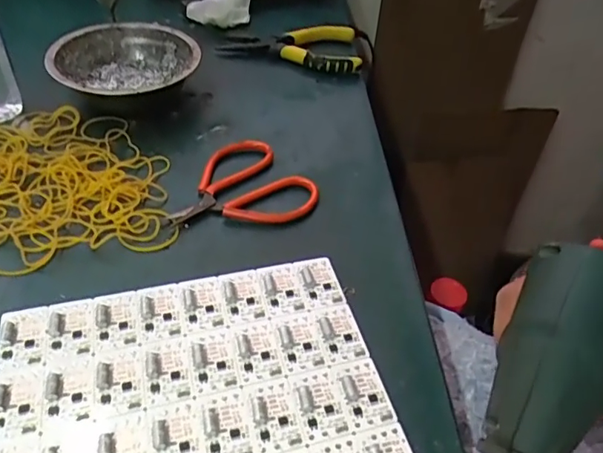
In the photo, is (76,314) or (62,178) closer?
(76,314)

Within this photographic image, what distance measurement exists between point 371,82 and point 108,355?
68.4cm

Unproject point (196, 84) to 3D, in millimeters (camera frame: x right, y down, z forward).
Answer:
(-98, -133, 478)

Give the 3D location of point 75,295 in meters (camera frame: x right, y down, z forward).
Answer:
(-0.140, 0.043, 0.315)

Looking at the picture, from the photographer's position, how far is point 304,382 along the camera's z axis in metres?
0.28

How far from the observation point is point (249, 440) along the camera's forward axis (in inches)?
10.21

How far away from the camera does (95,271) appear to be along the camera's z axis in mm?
331

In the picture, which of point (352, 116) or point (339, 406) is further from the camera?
point (352, 116)

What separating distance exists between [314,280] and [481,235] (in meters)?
0.80

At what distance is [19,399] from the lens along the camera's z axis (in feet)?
0.87

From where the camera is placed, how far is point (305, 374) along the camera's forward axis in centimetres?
28.9

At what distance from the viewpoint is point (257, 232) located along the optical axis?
36.6cm

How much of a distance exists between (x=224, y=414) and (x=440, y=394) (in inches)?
4.74

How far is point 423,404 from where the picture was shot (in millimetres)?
281

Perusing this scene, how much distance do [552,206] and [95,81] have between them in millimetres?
906

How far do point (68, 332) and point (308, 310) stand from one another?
14.2 cm

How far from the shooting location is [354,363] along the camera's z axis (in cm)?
29.6

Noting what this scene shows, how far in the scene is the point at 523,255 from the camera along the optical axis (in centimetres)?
111.5

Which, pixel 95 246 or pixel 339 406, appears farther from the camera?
pixel 95 246

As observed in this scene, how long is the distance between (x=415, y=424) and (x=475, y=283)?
0.93 metres

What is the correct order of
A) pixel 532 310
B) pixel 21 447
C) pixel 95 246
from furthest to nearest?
pixel 95 246 → pixel 21 447 → pixel 532 310

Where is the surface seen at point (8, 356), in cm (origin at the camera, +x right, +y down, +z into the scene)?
(-16.3, 7.2, 28.2)

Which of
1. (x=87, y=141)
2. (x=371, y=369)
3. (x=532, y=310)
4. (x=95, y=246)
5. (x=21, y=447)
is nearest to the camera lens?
(x=532, y=310)
